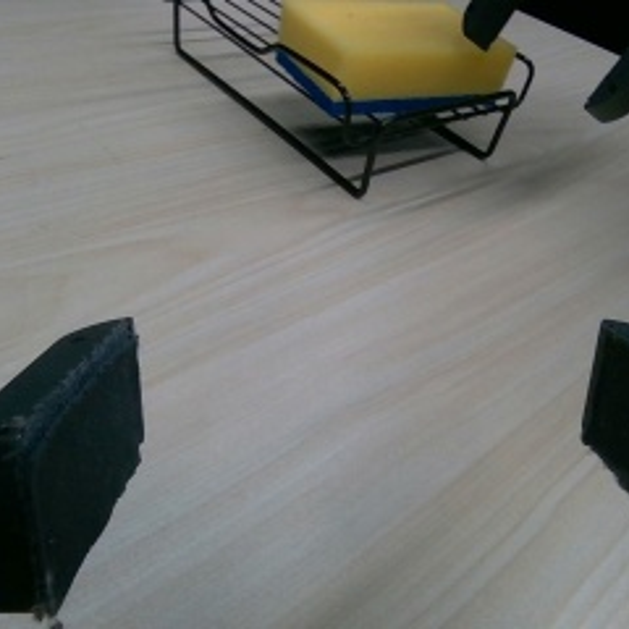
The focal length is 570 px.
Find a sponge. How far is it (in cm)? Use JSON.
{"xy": [394, 48], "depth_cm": 26.9}
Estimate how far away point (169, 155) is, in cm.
29.2
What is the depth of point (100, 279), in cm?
22.2
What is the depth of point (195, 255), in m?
0.241
